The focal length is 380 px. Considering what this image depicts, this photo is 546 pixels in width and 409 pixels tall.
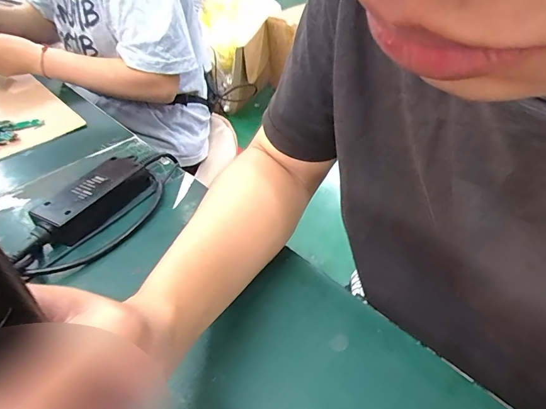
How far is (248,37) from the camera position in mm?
1988

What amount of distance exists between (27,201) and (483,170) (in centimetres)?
49.0

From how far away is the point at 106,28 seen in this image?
2.329 feet

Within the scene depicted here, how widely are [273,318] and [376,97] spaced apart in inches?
7.56

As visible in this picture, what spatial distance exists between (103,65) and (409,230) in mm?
625

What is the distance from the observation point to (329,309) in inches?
12.30

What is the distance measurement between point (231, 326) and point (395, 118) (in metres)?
0.20

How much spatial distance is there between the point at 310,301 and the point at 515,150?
0.20 meters

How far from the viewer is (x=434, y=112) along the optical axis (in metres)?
0.24

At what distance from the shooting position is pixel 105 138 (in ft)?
1.87

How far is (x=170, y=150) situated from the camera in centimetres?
82.8

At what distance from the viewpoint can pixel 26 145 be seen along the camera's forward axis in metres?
0.58

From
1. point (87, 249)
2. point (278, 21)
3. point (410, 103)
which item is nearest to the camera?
point (410, 103)

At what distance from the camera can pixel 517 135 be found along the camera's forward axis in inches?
6.79

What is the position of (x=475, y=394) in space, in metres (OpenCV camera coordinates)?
(0.139, 0.131, 0.249)

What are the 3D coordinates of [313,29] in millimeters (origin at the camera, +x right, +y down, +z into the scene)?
(32, -136, 292)

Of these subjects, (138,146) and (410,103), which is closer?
(410,103)

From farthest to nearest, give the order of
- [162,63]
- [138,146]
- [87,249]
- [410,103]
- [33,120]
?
[162,63] → [33,120] → [138,146] → [87,249] → [410,103]

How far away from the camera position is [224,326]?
0.30m

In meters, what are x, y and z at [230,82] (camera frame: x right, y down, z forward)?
(-0.218, -0.634, 1.982)

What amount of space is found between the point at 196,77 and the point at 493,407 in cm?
82.5

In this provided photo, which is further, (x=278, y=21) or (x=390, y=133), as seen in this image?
(x=278, y=21)

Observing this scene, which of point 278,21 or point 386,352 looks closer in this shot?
point 386,352
